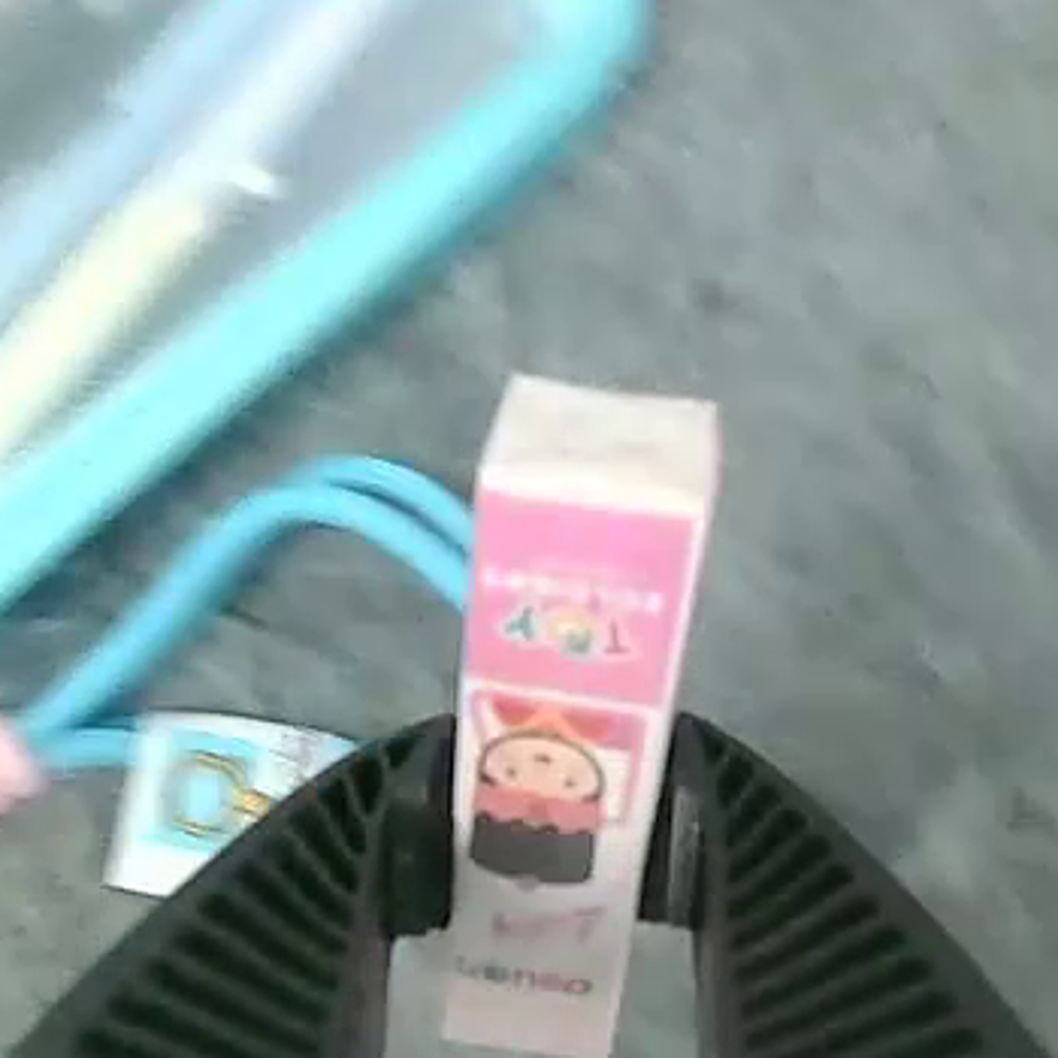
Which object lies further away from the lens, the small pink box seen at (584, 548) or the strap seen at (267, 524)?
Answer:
The strap is more distant.
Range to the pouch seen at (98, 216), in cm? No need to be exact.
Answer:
It's about 22 cm away.
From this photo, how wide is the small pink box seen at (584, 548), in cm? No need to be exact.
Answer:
It measures about 2 cm.
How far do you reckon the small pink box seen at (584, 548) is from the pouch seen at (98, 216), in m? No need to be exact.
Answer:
Best guess: 0.16 m.
